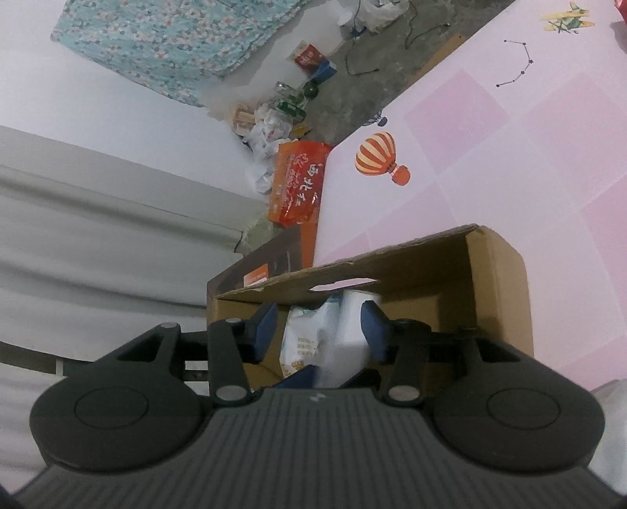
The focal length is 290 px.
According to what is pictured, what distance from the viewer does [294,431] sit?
0.05m

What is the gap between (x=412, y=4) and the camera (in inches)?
39.07

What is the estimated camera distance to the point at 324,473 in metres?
0.04

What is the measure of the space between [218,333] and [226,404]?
3.3 centimetres

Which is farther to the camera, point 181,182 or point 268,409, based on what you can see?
point 181,182

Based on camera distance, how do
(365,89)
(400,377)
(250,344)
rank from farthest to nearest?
(365,89) → (250,344) → (400,377)

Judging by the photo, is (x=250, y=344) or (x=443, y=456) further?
(x=250, y=344)

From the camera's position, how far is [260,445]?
0.04 metres

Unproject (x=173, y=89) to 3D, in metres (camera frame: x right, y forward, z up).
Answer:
(-0.893, 1.440, 0.976)

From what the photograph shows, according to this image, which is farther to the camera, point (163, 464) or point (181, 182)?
point (181, 182)

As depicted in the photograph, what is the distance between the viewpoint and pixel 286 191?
50.44 inches

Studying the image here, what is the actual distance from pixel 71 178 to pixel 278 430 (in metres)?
1.73

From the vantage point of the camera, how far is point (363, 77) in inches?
46.84

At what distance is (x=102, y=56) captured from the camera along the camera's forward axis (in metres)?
1.06

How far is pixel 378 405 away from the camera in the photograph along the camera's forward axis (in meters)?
0.06

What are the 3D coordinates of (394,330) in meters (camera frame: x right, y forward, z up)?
(0.025, 0.092, -0.027)

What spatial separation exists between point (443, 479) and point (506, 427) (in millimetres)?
19

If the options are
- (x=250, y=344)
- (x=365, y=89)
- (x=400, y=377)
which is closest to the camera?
(x=400, y=377)

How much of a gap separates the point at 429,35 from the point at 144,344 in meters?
1.37

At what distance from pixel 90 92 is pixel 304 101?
50.13 inches

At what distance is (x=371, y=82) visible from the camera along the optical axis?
1142 mm

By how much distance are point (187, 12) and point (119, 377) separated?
1672 millimetres

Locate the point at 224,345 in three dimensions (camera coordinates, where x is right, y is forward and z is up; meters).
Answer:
(-0.027, 0.078, -0.028)
